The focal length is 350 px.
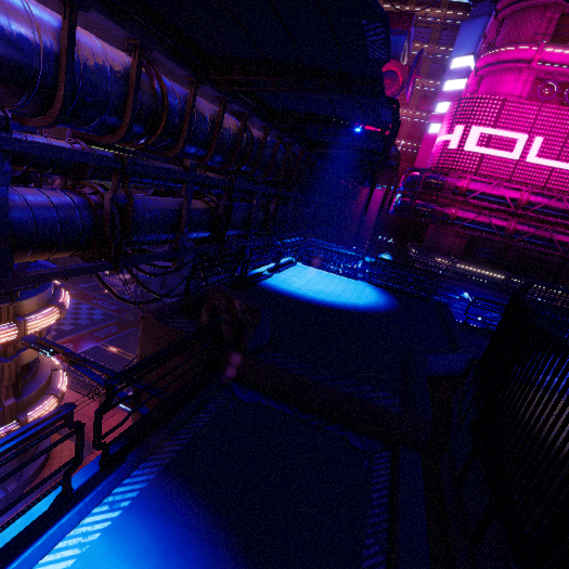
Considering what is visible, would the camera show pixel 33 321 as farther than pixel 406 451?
Yes

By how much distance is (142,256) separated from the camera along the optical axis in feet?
28.4

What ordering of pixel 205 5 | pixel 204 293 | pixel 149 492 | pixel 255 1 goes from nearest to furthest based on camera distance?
pixel 149 492 → pixel 255 1 → pixel 205 5 → pixel 204 293

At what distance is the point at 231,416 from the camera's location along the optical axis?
570 centimetres

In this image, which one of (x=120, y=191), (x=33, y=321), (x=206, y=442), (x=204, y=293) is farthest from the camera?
(x=120, y=191)

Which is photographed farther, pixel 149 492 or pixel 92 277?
pixel 92 277

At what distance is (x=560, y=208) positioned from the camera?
30.6 meters

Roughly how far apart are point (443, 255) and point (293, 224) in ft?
72.8

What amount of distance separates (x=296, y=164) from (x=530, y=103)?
1012 inches

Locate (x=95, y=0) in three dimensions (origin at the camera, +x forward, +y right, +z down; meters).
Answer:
(5.74, -2.97, -4.43)

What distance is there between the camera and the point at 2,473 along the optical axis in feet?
48.7

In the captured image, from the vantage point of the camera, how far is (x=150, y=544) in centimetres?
343

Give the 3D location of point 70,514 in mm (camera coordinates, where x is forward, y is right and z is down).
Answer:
(3408, -2225, 2397)

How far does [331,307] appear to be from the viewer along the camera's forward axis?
10.8 meters

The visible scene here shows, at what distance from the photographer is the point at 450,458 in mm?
5206

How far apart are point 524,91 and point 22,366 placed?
140 ft

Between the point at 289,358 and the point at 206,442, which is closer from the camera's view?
the point at 206,442

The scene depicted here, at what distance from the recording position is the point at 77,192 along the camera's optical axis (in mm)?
7392

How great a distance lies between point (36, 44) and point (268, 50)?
4.10 meters

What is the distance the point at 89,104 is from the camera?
6540mm

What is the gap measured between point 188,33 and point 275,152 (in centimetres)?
799

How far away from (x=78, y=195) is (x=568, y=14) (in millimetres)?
41959

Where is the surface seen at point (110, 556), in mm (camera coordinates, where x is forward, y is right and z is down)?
(3239, -1742, 2716)
